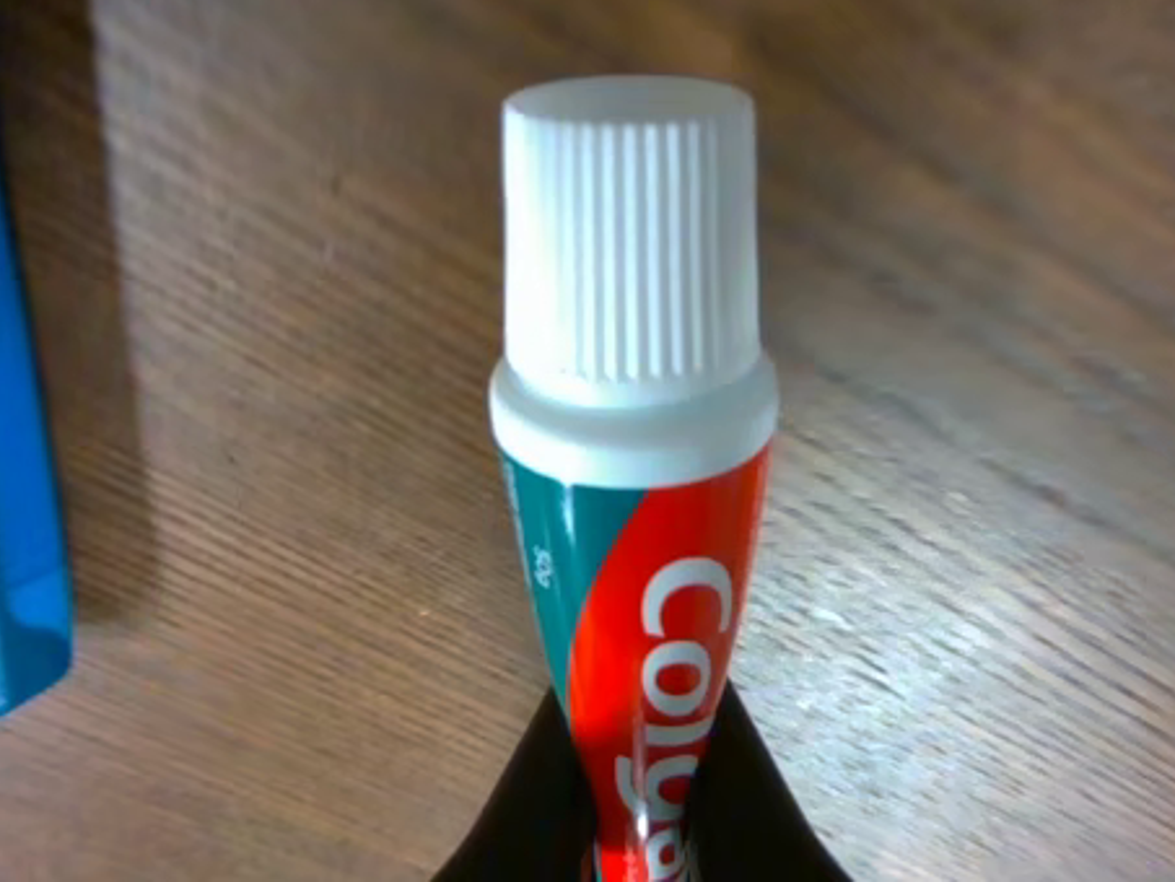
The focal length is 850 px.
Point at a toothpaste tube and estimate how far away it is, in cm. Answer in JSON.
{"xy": [634, 377], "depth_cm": 5.5}
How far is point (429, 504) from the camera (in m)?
0.093
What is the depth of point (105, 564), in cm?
10.0
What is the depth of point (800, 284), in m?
0.079
